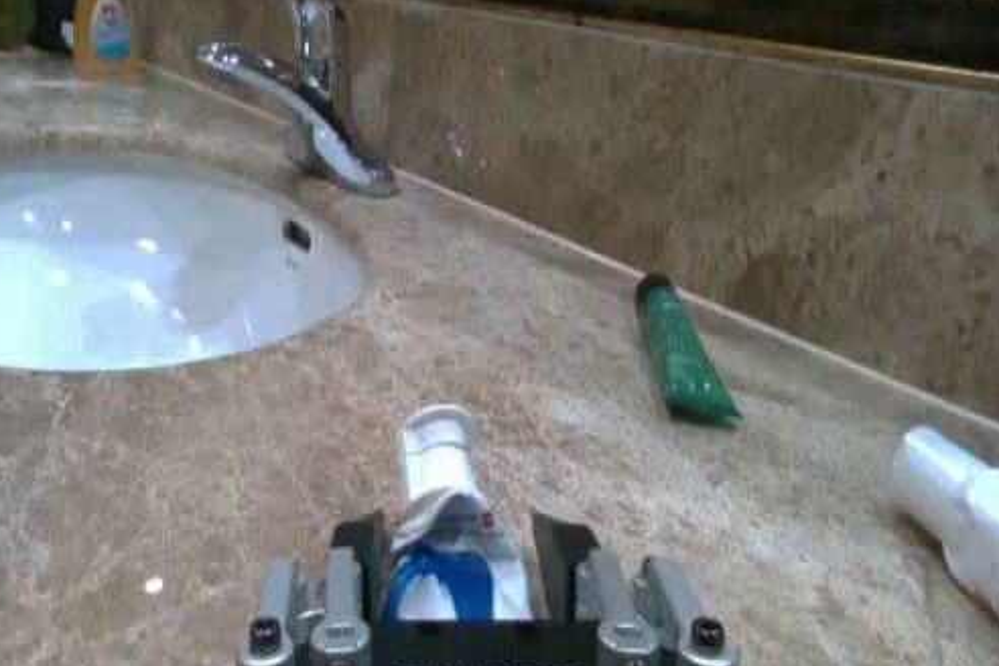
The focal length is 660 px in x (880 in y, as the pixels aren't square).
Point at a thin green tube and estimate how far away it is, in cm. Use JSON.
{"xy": [681, 354], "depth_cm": 33.5}
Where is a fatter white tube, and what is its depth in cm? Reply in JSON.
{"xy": [995, 539], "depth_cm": 22.0}
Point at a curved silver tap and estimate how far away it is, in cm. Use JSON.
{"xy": [295, 82], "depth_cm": 56.5}
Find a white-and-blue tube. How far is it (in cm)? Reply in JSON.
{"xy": [441, 533], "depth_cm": 19.5}
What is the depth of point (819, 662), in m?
0.204
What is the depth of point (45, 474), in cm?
24.0
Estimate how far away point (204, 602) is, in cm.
20.0
